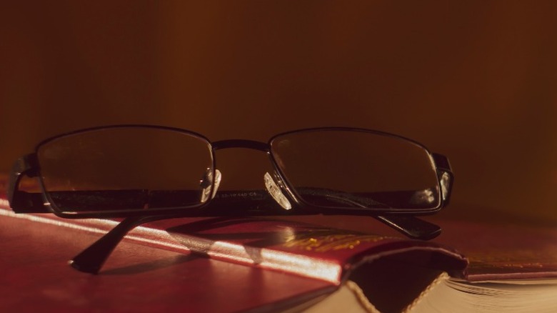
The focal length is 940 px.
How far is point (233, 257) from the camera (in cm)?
24.4
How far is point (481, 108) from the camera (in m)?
0.391
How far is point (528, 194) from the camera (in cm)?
39.2
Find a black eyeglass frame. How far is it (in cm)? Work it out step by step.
Location: (214, 206)
Endpoints: (11, 199), (450, 192)
Apparent size = sqrt((450 - 11)**2 + (199 - 192)**2) = 439 px
Real size ~ 12.9 cm
Distance from the camera = focal length * real size / apparent size = 940 * 12.9 / 439 = 27.6 cm
